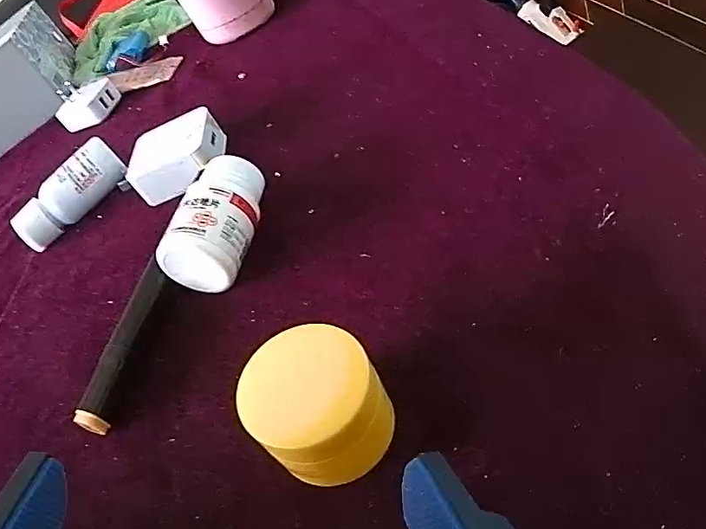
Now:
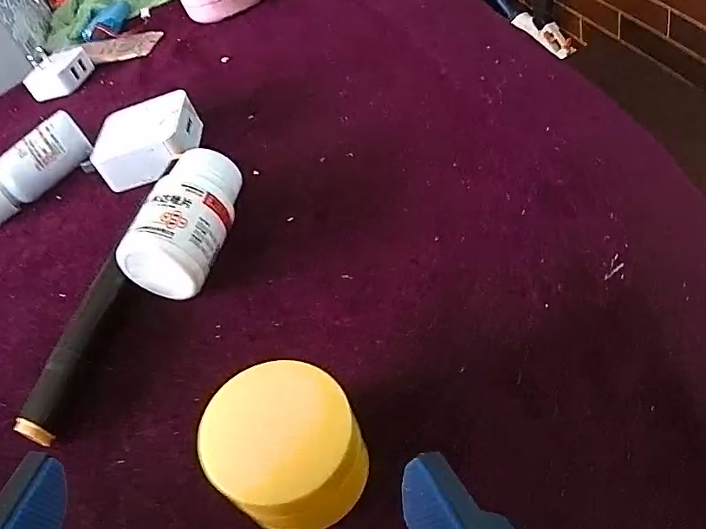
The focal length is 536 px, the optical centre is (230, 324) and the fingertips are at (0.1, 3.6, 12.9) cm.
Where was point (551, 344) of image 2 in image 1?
[555, 292]
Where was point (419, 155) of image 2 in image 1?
[423, 141]
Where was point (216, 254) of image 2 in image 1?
[246, 248]
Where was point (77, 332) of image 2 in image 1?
[125, 329]
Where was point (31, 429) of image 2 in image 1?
[89, 419]
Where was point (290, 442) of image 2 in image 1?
[317, 392]
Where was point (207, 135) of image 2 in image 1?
[230, 145]
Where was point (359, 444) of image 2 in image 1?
[383, 395]
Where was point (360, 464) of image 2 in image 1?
[384, 413]
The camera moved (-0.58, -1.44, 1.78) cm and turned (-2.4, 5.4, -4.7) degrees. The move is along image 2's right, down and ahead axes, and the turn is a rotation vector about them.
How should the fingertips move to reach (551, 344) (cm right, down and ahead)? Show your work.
In image 1: (555, 292)
Lens distortion: large, but it mostly cancels out here
Without the rotation = (555, 292) rotated by (2.4, -5.4, 4.7) degrees = (492, 295)
Shift in x = 492 − 551 = -59 px
Pixels from centre = 492 − 230 = 262 px
Depth = (focal length × move right − pixels from centre × move ahead) / shift = (536 × (-0.58) − 262 × 1.78) / (-59) = (-310.88 − 466.36) / (-59) = -777.24 / (-59) = 13.2 cm
Right of the camera ≈ 9.1 cm
Down from the camera ≈ 0.6 cm
Offset = (right, down, depth) − fingertips = (9.1, 0.6, 13.2) − (0.1, 3.6, 12.9) = (9.0, -3.0, 0.3) cm
Would the fingertips close on that exact spot? no
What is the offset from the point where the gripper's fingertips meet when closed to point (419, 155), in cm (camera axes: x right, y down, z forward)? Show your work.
In image 1: (423, 141)
Lens distortion: too large to triangulate
Depth by eye ≈ 19.9 cm
Right of the camera ≈ 7.6 cm
Down from the camera ≈ -6.8 cm
Offset = (right, down, depth) − fingertips = (7.6, -6.8, 19.9) − (0.1, 3.6, 12.9) = (7.5, -10.4, 7.0) cm
Would the fingertips close on that exact spot? no
